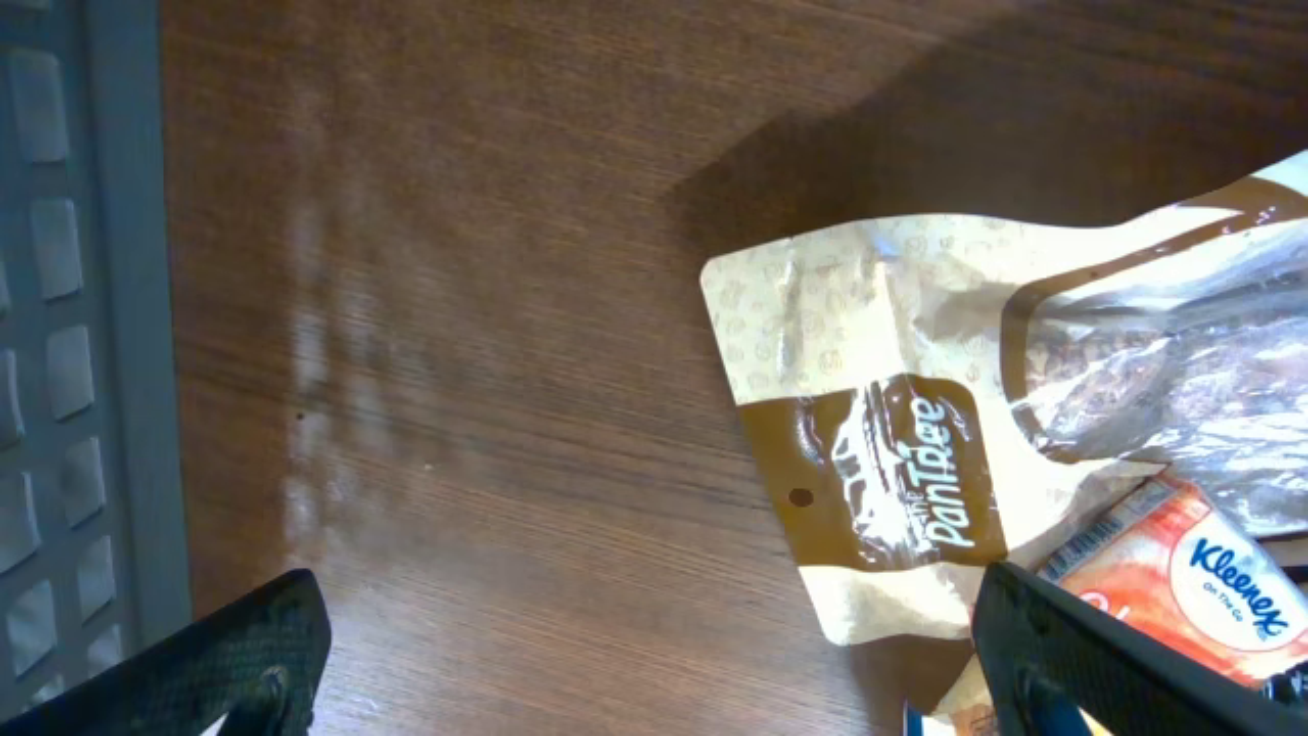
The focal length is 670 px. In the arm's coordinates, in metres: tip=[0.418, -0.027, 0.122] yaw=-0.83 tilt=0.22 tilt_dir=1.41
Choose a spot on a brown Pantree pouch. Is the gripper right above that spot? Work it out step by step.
Brown Pantree pouch: pixel (984, 360)
Spot straight below the gripper: (709, 362)
Offset right in the picture ≈ 0.074 m
Offset up in the picture ≈ 0.014 m
Picture right, in the arm's axes = (cos(yaw), sin(yaw)) = (cos(-0.83), sin(-0.83)) = (0.675, -0.738)
Picture up, in the arm's axes = (-sin(yaw), cos(yaw)) = (0.738, 0.675)
Move = offset right × picture right + offset up × picture up = 0.074 × (0.675, -0.738) + 0.014 × (0.738, 0.675) = (0.060, -0.045) m
New position = tip + move = (0.418, -0.027) + (0.060, -0.045) = (0.478, -0.072) m
Distance to move = √(0.060² + (-0.045)²) = 0.075 m
Lined up (within 0.02 m)? 0.075 ≥ 0.02, so no
